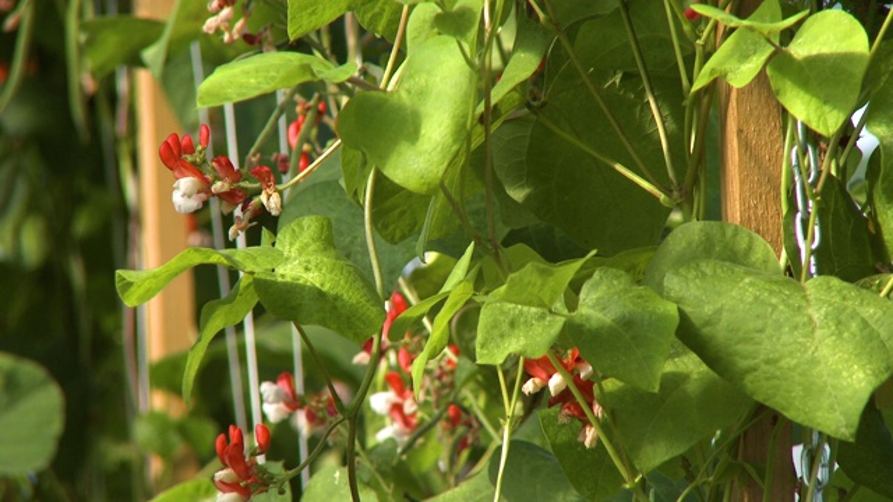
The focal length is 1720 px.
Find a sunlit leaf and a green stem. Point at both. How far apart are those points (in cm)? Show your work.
Sunlit leaf: at (186, 261), depth ≈ 101.6 cm
Green stem: at (606, 161), depth ≈ 108.6 cm
Offset in the image plane ≈ 26.2 cm
Depth offset = 108.6 - 101.6 = 7.0 cm
Total distance = √(offset in the image plane² + depth offset²) = √(26.2² + 7.0²) = 27.1 cm
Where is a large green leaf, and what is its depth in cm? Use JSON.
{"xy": [586, 177], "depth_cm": 117.6}
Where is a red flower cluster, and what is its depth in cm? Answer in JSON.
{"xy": [564, 392], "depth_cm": 109.9}
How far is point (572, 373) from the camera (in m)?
1.096
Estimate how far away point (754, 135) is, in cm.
105.4
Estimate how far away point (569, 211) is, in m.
1.183
